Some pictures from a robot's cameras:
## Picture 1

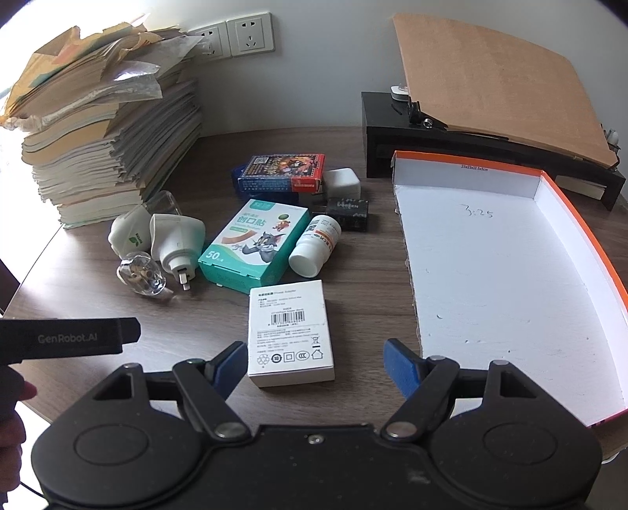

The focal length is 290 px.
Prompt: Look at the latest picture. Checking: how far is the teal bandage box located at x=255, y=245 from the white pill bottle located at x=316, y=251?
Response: ~5.5 centimetres.

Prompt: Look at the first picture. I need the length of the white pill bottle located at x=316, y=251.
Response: ~6.3 centimetres.

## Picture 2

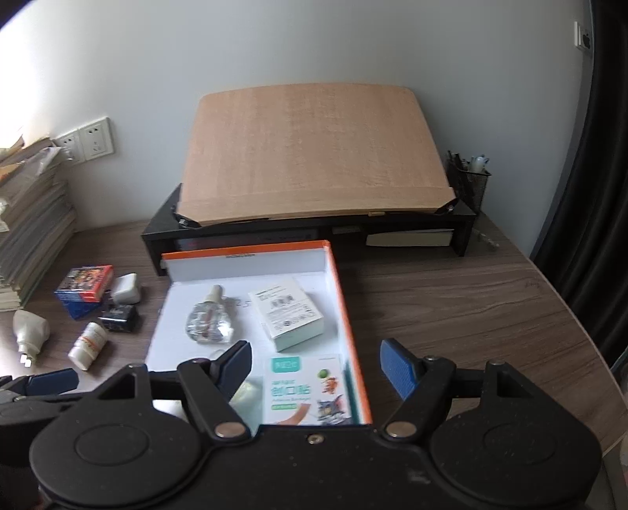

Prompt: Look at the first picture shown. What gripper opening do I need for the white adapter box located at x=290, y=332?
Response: ~5.8 centimetres.

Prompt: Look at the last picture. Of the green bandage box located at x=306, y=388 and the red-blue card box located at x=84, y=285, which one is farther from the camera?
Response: The red-blue card box.

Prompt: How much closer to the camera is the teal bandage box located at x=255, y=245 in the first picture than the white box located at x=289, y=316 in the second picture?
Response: 4.5 centimetres.

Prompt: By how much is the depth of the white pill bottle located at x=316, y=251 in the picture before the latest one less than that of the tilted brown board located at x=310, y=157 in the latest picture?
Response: 13.8 centimetres.

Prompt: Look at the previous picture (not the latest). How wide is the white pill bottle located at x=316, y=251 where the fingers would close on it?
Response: ~3.1 centimetres.

